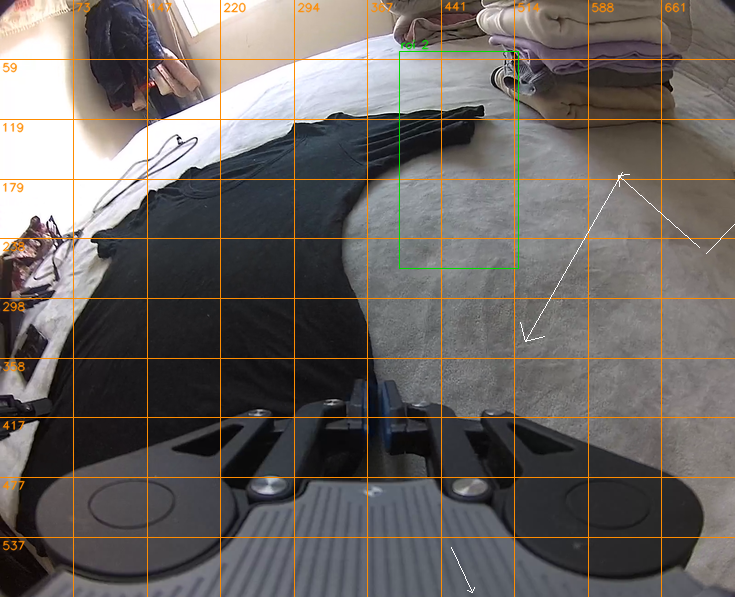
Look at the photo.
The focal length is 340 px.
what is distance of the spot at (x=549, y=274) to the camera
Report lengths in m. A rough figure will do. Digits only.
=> 0.17
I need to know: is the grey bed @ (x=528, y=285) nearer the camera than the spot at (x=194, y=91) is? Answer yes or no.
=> Yes
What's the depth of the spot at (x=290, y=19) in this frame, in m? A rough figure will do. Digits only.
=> 1.69
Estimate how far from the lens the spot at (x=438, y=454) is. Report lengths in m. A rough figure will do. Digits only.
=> 0.07
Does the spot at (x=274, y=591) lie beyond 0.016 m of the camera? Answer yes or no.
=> Yes
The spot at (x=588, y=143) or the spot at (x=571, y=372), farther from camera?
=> spot at (x=588, y=143)
